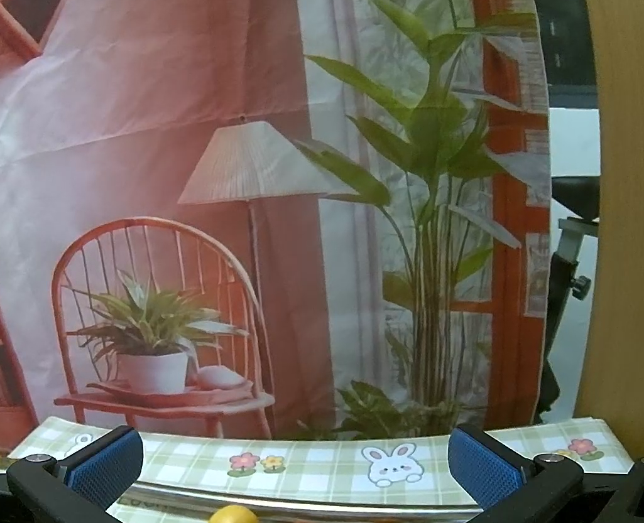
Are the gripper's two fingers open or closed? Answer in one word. Open
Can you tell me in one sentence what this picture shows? A gripper with blue-padded fingers faces a surface covered in a checked cloth with a bunny and flowers, with a yellow round object at the bottom edge and a printed backdrop of a chair, lamp and plants behind.
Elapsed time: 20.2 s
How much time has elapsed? 20.2 seconds
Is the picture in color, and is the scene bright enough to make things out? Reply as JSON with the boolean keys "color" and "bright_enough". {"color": true, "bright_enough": true}
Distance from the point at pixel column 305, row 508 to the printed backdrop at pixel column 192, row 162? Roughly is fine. 54 cm.
